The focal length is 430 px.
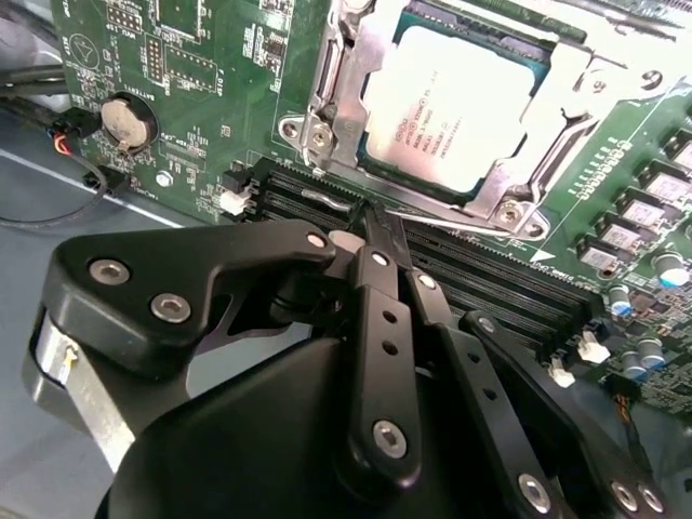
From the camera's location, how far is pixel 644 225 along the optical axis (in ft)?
0.448

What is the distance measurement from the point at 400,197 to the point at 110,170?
0.136 m

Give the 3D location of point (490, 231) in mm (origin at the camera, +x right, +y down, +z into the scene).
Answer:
(52, -9, 154)

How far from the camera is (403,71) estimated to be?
125mm

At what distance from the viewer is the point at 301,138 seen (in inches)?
6.01

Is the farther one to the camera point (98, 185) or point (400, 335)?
point (98, 185)

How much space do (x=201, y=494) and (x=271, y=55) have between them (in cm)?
13.0

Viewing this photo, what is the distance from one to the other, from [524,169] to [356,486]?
11.0 centimetres

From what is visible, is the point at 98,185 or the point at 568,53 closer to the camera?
the point at 568,53

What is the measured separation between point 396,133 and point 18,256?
0.502ft

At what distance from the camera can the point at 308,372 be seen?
8.1 centimetres

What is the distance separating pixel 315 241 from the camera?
119 millimetres

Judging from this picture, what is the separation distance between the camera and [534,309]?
174 millimetres

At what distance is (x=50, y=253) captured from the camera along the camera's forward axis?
0.561ft

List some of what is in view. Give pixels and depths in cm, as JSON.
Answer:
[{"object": "cpu", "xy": [460, 108], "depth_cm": 12.7}, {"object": "green motherboard", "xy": [204, 65], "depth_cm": 15.0}, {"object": "round coin battery", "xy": [121, 121], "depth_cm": 16.9}]

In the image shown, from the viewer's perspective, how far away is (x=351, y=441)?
2.50 inches

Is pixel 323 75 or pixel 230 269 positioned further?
pixel 323 75

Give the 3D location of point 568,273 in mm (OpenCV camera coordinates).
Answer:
(85, 6, 161)
